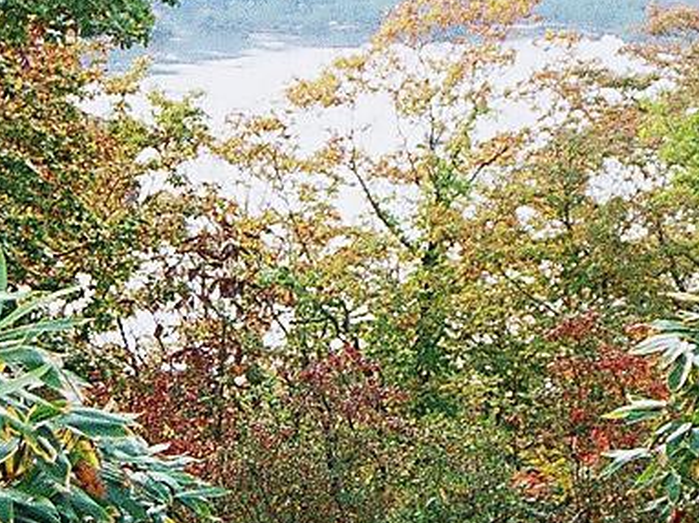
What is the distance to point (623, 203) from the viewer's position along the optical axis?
10509 mm

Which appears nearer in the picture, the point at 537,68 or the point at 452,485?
the point at 452,485

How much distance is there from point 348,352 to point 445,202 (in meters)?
7.77

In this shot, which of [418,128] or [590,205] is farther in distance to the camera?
[418,128]

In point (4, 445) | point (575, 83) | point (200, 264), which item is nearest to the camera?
point (4, 445)

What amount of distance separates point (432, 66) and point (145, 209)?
572 cm

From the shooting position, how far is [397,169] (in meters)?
14.9

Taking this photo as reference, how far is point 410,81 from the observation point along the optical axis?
15.2m

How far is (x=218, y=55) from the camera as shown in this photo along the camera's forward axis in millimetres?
19640

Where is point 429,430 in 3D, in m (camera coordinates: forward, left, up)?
(6.74, -0.44, -0.94)

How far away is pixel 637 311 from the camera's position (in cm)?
931

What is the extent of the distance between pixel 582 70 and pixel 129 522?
1378 cm

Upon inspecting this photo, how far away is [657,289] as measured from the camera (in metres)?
9.71

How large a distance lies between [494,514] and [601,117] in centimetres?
773

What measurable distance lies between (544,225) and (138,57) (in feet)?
18.4

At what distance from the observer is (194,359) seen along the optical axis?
21.9 feet

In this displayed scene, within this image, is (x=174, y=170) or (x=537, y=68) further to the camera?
(x=537, y=68)

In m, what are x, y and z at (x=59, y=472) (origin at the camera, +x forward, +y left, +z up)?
(1.64, 0.39, -0.29)

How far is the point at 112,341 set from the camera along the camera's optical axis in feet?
27.9

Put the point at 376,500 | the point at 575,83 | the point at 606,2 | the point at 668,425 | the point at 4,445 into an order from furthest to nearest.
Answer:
the point at 606,2
the point at 575,83
the point at 376,500
the point at 668,425
the point at 4,445

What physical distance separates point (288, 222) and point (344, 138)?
205cm

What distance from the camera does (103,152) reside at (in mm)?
11363

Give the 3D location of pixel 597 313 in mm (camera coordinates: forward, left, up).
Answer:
(6970, -1439, -301)
